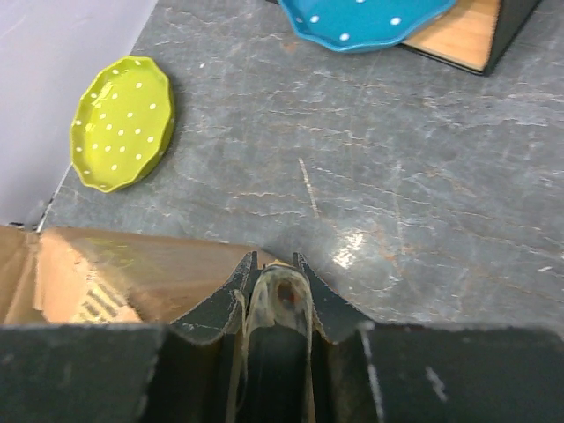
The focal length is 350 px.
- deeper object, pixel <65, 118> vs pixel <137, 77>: pixel <65, 118>
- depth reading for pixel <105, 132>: 50.2 cm
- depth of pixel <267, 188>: 37.8 cm
